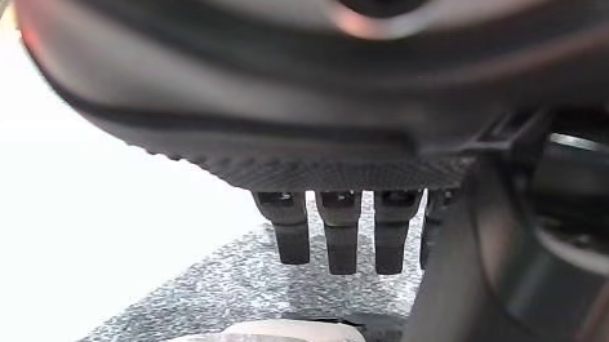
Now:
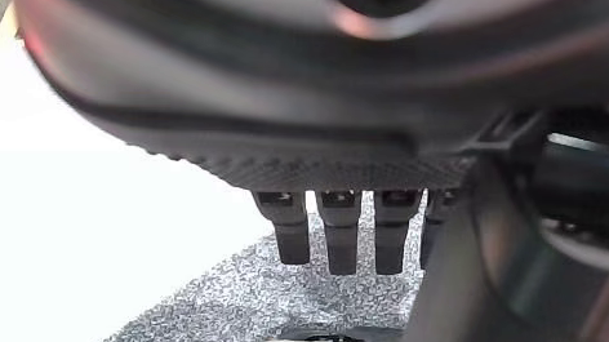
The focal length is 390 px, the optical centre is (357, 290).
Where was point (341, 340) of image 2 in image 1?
[340, 322]
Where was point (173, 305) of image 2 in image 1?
[174, 288]
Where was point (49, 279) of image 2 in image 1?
[50, 261]
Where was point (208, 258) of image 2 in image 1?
[209, 243]
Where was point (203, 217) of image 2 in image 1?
[204, 203]
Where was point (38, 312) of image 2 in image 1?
[38, 294]
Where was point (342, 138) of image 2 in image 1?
on the gripper
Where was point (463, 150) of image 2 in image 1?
on the gripper
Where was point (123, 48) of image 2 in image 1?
on the gripper
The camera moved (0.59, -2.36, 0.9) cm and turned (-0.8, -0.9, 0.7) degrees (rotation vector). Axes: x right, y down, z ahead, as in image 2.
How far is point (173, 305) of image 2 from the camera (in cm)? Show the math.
Match in image 1: (174, 288)
Lens distortion: small
Without the rotation = (174, 288) rotated by (0.8, 0.9, -0.7) degrees = (181, 285)
Parallax in y = 285 − 305 = -20 px
Pixels from centre = 285 − 290 = -5 px
Depth = (focal length × move down − pixels from centre × move ahead) ÷ parallax = (390 × (-2.36) − (-5) × 0.9) ÷ (-20) = (-920.4 − (-4.5)) ÷ (-20) = -915.9 ÷ (-20) = 45.8 cm
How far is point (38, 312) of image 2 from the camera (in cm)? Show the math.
Match in image 1: (38, 294)
Lens distortion: small
Without the rotation = (38, 294) rotated by (0.8, 0.9, -0.7) degrees = (48, 292)
Parallax in y = 292 − 312 = -20 px
Pixels from centre = 292 − 290 = 2 px
Depth = (focal length × move down − pixels from centre × move ahead) ÷ parallax = (390 × (-2.36) − 2 × 0.9) ÷ (-20) = (-920.4 − 1.8) ÷ (-20) = -922.2 ÷ (-20) = 46.1 cm
